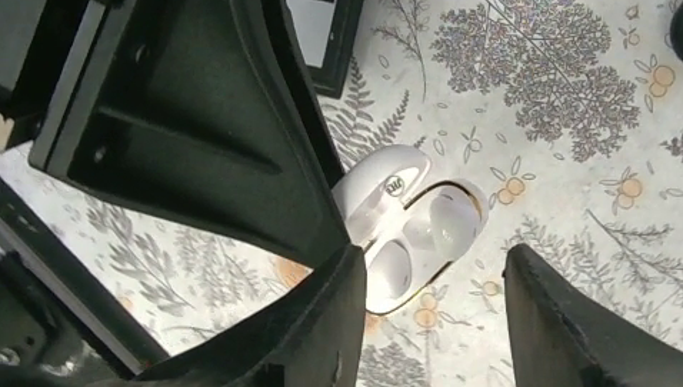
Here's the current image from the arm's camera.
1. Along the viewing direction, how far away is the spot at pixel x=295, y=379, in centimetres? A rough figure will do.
8cm
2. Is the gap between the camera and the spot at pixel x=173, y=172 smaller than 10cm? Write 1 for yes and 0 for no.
0
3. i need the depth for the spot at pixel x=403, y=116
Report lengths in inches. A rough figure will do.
14in
